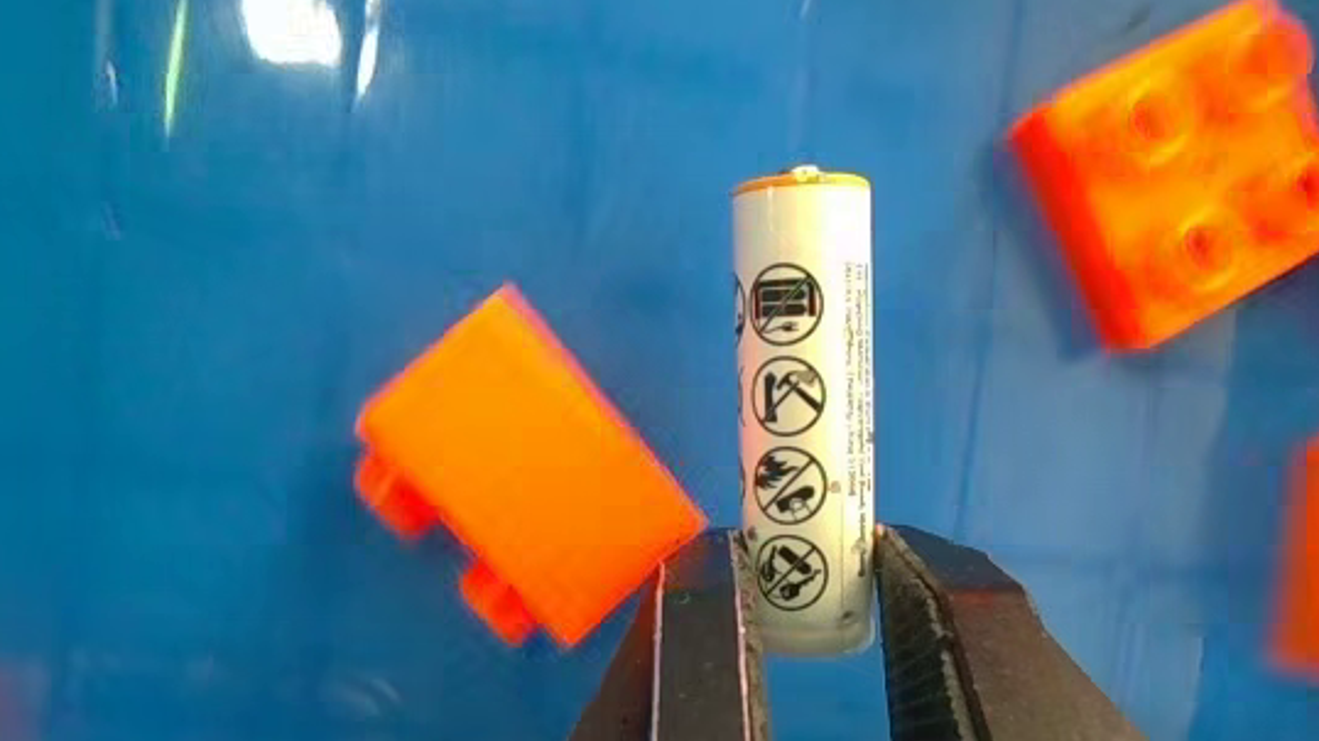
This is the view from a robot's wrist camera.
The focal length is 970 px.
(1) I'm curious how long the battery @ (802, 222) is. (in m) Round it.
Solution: 0.05 m
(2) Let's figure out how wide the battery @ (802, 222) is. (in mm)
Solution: 13 mm
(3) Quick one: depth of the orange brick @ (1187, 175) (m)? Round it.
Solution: 0.13 m
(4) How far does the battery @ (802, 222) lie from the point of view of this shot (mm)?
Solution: 94 mm
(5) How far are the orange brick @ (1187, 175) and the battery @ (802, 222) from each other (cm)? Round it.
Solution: 7 cm
